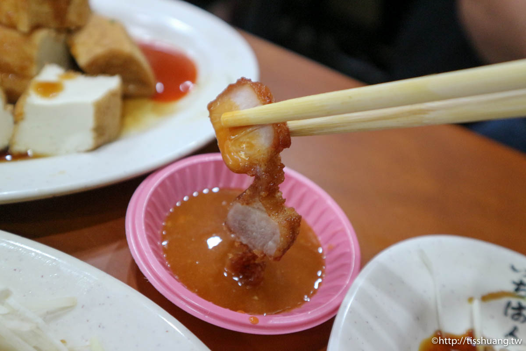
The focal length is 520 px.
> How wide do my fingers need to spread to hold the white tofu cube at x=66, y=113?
1.8 inches
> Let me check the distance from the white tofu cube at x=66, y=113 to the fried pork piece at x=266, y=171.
4.2 inches
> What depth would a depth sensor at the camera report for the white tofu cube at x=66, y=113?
8.6 inches
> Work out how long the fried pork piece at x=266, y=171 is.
2.4 inches
